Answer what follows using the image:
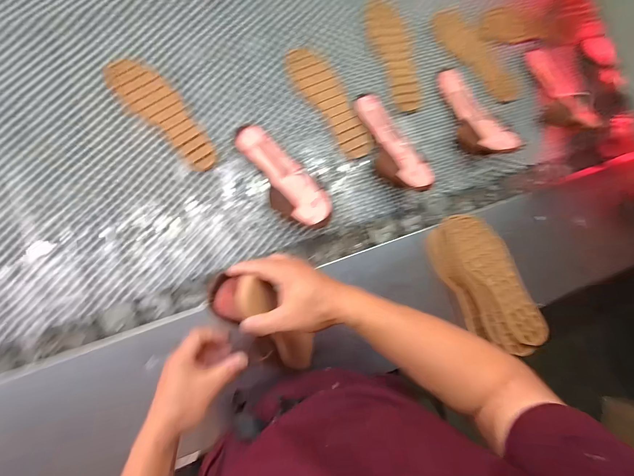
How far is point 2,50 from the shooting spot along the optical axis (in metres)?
0.529

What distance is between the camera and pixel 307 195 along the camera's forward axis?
1.688 feet

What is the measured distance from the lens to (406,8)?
2.144ft

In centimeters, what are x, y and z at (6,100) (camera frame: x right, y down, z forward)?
(-56.3, -24.9, 51.8)

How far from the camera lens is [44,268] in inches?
19.36

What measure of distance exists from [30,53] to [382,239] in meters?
0.769

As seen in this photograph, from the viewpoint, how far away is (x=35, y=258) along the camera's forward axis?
1.614ft

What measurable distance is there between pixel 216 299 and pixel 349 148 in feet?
1.339

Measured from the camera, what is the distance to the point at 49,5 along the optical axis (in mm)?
559

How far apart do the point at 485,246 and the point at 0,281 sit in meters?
0.858

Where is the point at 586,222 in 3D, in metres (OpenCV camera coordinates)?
(0.736, -0.041, 0.780)

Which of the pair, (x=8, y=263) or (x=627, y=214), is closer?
(x=8, y=263)

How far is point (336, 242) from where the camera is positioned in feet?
1.889

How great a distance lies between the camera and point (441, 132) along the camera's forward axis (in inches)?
25.09

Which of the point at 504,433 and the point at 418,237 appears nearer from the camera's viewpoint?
the point at 504,433

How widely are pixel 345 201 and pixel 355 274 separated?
0.153 m

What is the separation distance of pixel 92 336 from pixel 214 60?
56.2cm

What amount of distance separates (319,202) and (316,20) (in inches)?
16.21

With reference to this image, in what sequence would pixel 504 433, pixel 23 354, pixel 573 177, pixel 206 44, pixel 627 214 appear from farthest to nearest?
pixel 573 177, pixel 627 214, pixel 206 44, pixel 23 354, pixel 504 433

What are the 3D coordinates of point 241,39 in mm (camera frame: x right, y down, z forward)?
(-152, -399, 575)

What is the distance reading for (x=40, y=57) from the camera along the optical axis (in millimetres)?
540

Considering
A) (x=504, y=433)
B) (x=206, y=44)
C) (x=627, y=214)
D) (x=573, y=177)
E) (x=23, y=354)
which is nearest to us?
(x=504, y=433)

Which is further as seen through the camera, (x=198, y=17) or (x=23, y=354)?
(x=198, y=17)
